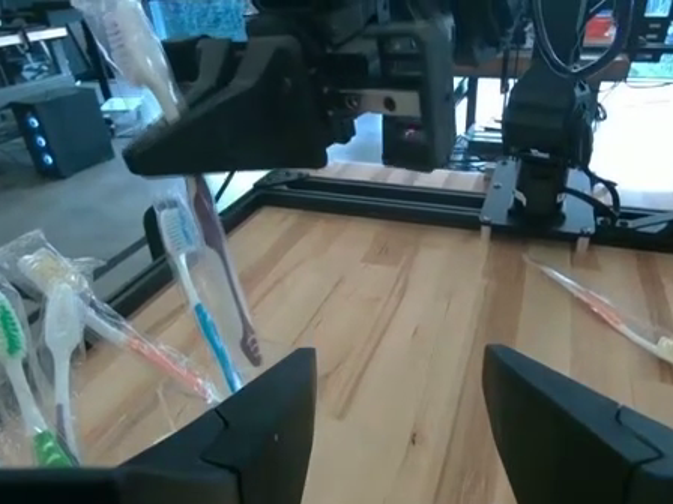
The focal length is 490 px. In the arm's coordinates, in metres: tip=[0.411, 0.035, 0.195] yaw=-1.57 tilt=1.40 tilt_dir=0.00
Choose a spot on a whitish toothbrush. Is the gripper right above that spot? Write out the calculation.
Whitish toothbrush: at (65, 309)
Where the gripper would land: below the picture
Offset right in the picture ≈ -0.146 m
Offset up in the picture ≈ 0.097 m
Picture right, in the arm's axes = (cos(yaw), sin(yaw)) = (cos(-1.57), sin(-1.57)) = (0.001, -1.000)
Picture up, in the arm's axes = (-sin(yaw), cos(yaw)) = (1.000, 0.001)
Move = offset right × picture right + offset up × picture up = -0.146 × (0.001, -1.000) + 0.097 × (1.000, 0.001) = (0.097, 0.146) m
Goal = tip + move = (0.411, 0.035) + (0.097, 0.146) = (0.508, 0.181) m
Distance to move = √(0.097² + 0.146²) = 0.175 m
Lined up (within 0.02 m)? 0.175 ≥ 0.02, so no
